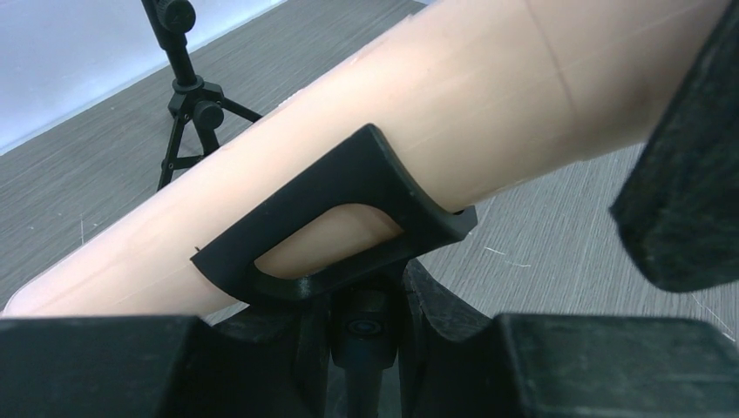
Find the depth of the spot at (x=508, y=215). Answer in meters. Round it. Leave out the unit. 0.33
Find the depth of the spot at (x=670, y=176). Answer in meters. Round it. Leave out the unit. 0.04
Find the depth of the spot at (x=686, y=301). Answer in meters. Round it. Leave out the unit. 0.28
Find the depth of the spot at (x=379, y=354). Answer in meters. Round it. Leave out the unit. 0.10
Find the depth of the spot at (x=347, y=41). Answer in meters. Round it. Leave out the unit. 0.51
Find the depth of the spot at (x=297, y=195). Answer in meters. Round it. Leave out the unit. 0.06
